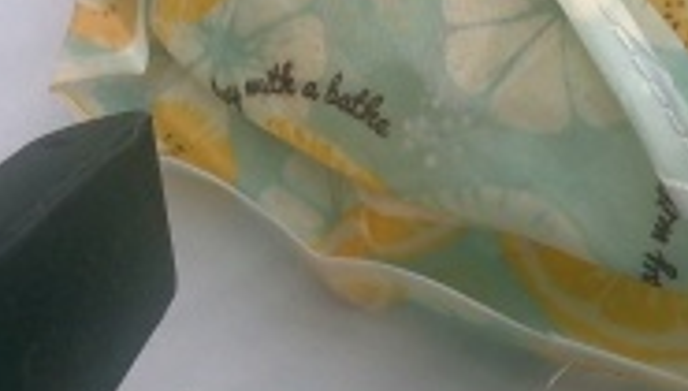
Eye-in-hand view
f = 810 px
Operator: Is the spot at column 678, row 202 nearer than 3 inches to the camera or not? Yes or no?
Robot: No
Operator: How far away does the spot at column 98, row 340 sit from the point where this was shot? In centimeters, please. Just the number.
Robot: 8.5
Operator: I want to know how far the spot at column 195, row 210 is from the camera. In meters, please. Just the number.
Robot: 0.180
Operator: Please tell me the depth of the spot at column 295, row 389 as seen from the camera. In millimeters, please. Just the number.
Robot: 152
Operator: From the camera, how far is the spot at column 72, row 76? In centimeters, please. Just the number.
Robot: 18.8
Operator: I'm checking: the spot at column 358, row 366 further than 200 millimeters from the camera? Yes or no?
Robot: No
